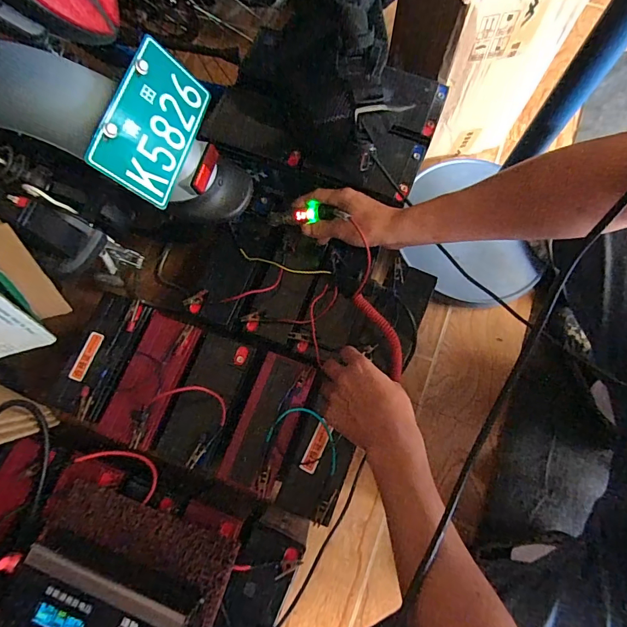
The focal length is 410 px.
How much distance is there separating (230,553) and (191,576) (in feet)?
0.158

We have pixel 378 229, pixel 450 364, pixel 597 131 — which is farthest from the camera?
pixel 597 131

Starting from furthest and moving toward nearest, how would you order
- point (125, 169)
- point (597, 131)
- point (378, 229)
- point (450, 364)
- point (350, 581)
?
1. point (597, 131)
2. point (450, 364)
3. point (350, 581)
4. point (378, 229)
5. point (125, 169)

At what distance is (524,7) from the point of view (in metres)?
0.521

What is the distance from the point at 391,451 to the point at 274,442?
20.0 centimetres

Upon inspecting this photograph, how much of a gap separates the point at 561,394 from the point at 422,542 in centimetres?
50.7

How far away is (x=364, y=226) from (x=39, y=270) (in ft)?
1.328

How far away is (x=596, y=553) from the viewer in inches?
17.33

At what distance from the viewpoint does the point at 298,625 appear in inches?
25.41

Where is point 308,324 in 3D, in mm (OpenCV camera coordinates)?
(-6, 16, 592)

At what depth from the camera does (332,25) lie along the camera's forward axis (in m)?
0.449

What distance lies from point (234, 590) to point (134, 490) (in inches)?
6.93

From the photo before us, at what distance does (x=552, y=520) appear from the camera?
2.124 feet

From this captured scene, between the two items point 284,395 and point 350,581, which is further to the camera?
point 350,581

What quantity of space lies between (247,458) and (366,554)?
0.962 feet

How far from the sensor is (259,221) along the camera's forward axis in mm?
674

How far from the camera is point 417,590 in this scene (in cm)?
33.3

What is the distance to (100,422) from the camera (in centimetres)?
56.4

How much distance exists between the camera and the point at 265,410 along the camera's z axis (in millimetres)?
560

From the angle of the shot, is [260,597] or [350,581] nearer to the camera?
[260,597]

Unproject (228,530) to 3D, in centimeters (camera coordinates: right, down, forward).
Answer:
(-10.6, 27.1, 52.2)

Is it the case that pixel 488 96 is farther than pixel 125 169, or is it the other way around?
pixel 488 96

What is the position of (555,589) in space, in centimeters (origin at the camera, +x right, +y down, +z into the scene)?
(23.7, 26.9, 40.4)
